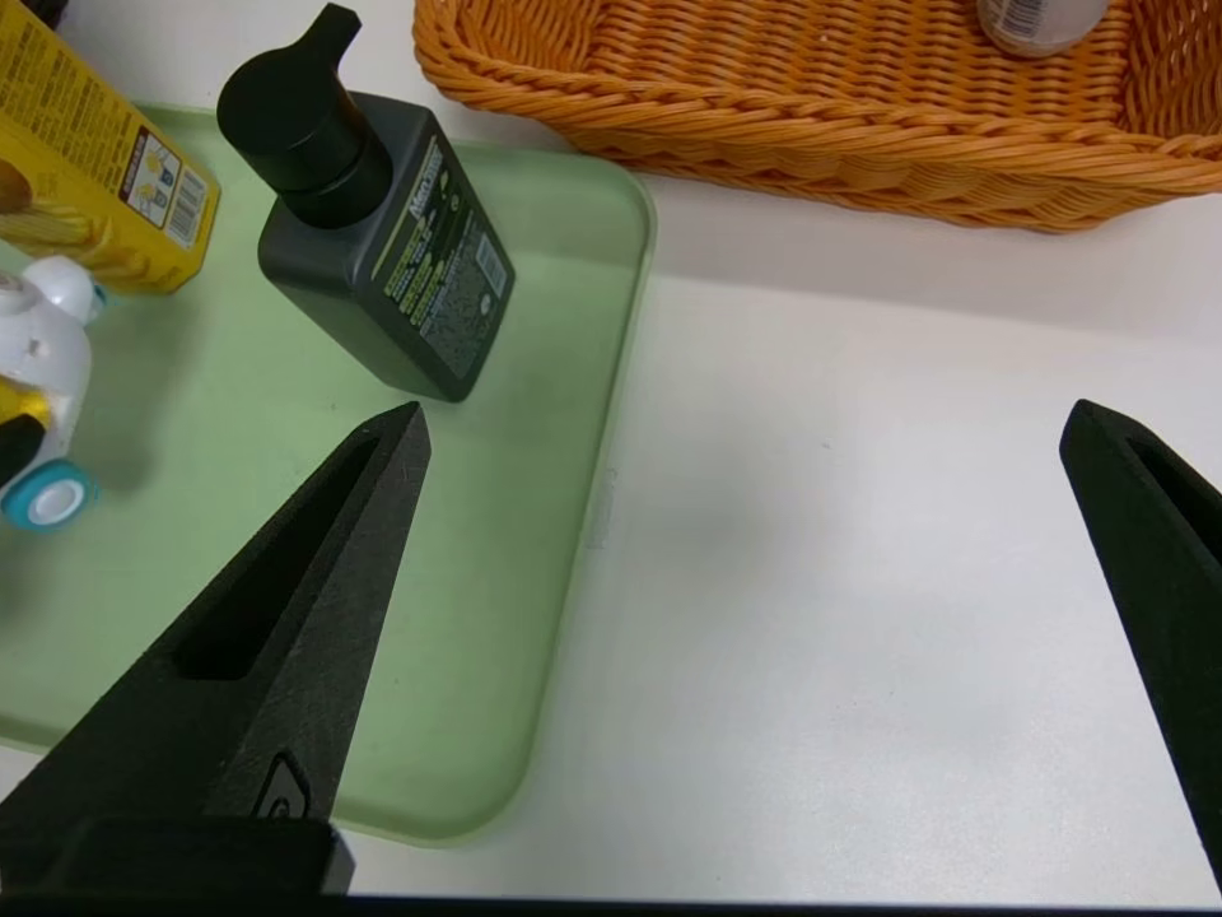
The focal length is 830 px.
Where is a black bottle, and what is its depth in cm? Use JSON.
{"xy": [378, 250], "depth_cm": 23.7}
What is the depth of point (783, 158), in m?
0.308
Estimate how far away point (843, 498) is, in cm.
31.0
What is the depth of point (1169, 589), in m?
0.090
